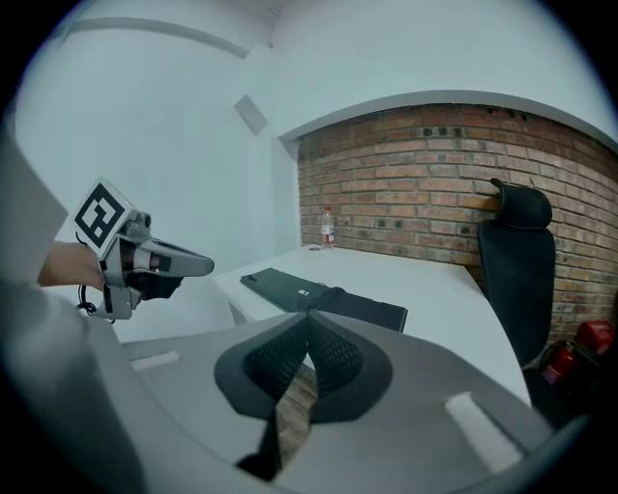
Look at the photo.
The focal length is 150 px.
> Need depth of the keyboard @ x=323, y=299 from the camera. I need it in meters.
0.316 meters
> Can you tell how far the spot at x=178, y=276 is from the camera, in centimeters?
13.9 centimeters
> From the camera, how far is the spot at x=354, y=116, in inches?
21.7 inches
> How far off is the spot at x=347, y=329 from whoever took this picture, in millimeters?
78 millimeters
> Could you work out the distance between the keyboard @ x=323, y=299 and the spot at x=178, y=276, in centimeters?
27.4 centimeters
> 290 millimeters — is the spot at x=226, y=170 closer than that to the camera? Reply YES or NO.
NO
